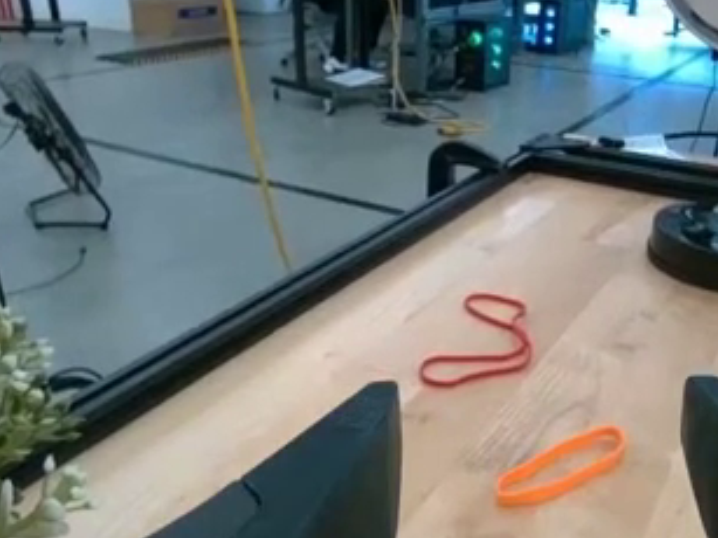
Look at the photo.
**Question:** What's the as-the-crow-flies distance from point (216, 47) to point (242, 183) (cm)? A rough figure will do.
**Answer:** roughly 318 cm

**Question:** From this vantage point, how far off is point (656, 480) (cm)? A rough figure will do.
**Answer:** roughly 34 cm

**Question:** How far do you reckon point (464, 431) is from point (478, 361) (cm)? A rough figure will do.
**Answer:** roughly 7 cm

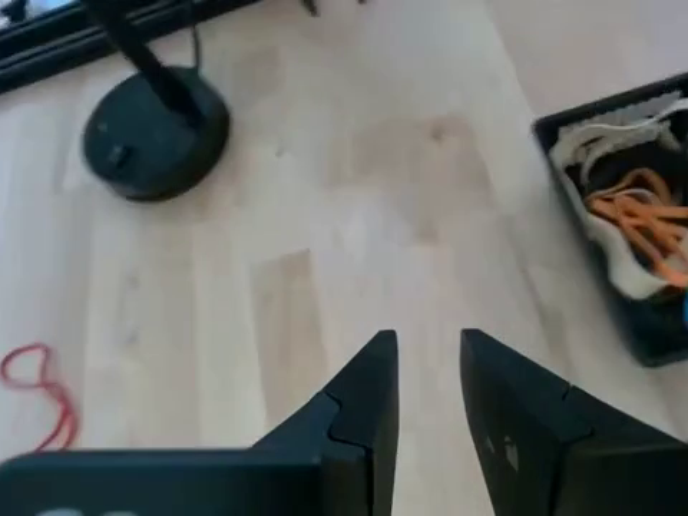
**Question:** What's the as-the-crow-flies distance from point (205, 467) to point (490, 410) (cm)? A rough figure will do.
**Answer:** roughly 6 cm

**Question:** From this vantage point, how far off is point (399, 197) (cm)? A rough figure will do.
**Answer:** roughly 34 cm

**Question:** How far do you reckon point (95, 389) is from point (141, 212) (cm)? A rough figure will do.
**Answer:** roughly 14 cm

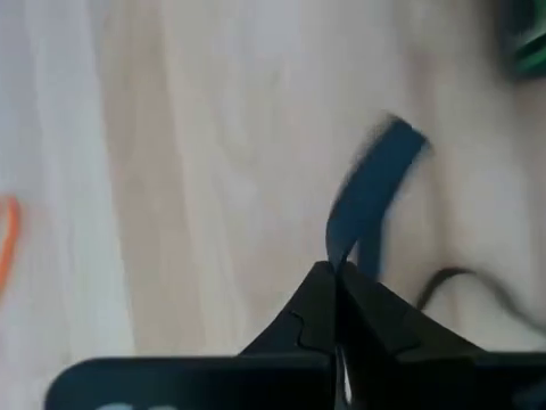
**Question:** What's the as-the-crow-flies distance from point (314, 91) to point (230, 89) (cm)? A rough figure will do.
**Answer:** roughly 5 cm

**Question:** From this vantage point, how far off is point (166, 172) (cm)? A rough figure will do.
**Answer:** roughly 23 cm

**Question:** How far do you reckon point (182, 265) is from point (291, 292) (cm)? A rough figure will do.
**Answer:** roughly 7 cm

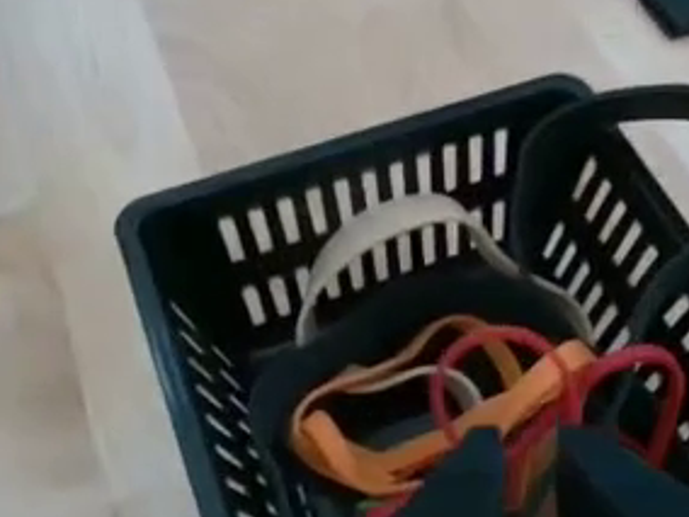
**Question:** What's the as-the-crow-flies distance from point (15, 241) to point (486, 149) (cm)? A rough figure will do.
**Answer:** roughly 14 cm

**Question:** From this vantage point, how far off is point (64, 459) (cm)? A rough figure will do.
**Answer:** roughly 20 cm

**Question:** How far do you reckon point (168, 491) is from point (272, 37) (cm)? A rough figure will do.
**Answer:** roughly 16 cm

